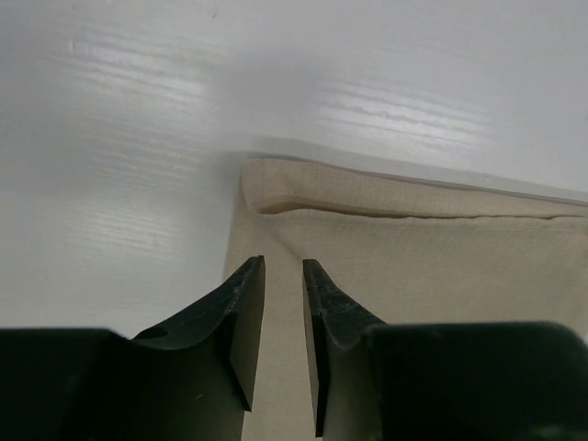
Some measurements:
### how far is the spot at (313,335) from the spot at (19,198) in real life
about 188mm

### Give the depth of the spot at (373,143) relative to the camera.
about 200mm

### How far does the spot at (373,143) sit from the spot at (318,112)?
about 36mm

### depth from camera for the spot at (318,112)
about 190mm

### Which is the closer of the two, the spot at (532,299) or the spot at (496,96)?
the spot at (496,96)

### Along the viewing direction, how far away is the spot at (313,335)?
about 70mm

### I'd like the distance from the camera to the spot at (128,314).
about 213mm

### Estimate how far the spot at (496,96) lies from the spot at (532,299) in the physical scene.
about 145mm

